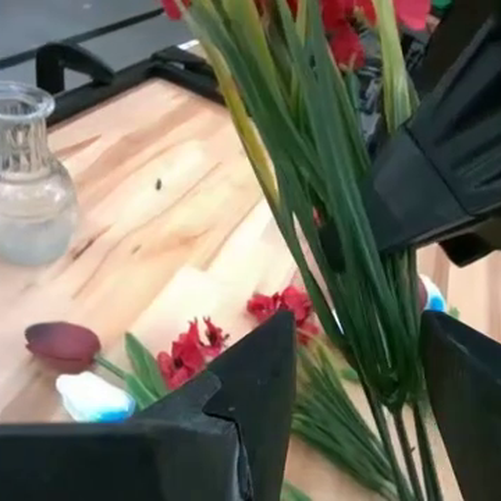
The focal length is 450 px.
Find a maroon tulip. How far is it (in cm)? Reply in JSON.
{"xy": [60, 341], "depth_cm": 30.2}
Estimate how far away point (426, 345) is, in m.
0.100
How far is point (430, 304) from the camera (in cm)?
45.6
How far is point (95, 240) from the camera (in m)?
0.411
